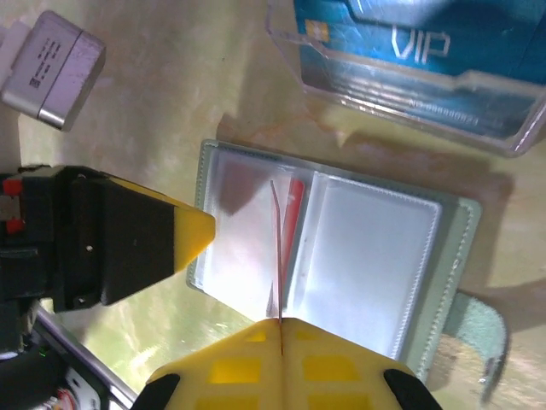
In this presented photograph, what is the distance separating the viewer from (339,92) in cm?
16.2

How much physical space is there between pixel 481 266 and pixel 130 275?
0.160 m

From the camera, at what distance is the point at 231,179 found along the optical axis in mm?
200

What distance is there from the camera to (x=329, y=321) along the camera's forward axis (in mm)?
176

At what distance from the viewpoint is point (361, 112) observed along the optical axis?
0.163 meters

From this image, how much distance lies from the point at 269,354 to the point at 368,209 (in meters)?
0.103

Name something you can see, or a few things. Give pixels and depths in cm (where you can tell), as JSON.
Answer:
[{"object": "blue credit card", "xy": [409, 43], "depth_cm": 11.8}, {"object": "clear plastic tray", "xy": [477, 120]}]

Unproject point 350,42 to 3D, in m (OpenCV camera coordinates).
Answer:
(0.030, -0.066, 0.133)

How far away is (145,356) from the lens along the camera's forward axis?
0.290 meters

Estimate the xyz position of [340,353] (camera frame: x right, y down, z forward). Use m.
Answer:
(0.014, 0.031, 0.070)

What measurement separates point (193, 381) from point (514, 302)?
13.8cm

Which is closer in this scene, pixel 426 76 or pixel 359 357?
pixel 359 357

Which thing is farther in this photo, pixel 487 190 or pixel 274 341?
pixel 487 190

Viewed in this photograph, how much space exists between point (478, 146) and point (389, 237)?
0.176 feet

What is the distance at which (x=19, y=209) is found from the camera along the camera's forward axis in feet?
0.390

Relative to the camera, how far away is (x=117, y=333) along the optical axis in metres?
0.311

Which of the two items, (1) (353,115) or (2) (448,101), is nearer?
(2) (448,101)

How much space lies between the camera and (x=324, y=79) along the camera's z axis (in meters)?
0.156
